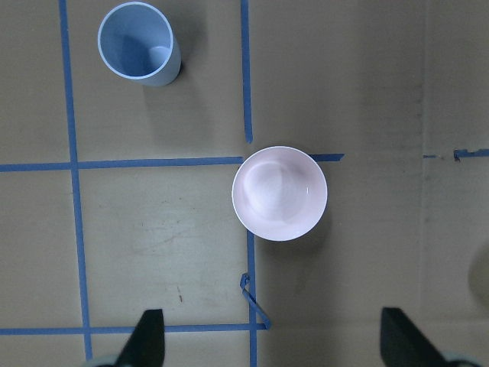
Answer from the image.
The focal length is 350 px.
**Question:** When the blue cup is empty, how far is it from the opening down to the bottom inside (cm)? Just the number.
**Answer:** 9.4

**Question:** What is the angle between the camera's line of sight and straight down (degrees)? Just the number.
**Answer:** 6

